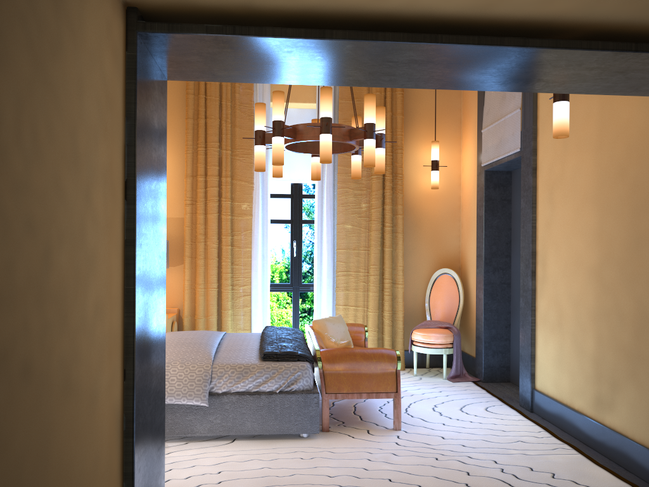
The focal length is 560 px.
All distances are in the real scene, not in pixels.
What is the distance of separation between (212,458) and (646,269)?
2857 mm

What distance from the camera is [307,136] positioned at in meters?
4.19

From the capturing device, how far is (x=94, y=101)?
1696 millimetres

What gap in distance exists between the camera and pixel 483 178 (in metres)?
5.72

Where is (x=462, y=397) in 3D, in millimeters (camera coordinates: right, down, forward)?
(1243, 1286, 5069)

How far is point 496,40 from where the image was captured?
7.11ft

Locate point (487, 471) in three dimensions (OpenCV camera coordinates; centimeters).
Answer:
(97, 129, 336)

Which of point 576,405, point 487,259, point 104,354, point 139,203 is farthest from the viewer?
point 487,259

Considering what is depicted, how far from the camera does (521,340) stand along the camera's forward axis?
482 cm

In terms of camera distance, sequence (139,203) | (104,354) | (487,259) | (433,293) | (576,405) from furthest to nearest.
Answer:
(433,293) → (487,259) → (576,405) → (139,203) → (104,354)

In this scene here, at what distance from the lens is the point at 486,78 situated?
8.42ft

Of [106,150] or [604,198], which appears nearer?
[106,150]

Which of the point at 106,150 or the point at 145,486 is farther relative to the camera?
the point at 145,486

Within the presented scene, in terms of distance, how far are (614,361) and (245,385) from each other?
241 cm

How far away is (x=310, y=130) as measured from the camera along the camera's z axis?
13.7 feet

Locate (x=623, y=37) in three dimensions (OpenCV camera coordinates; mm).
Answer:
(1224, -893, 2302)

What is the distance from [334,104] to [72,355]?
17.3ft

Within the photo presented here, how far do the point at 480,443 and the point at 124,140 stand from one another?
3.07 metres

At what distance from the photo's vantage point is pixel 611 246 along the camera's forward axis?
11.8 ft

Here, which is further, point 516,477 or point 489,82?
point 516,477

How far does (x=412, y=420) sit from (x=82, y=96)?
11.7ft

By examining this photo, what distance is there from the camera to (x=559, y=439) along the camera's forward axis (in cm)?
395

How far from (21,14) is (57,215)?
1.53 ft
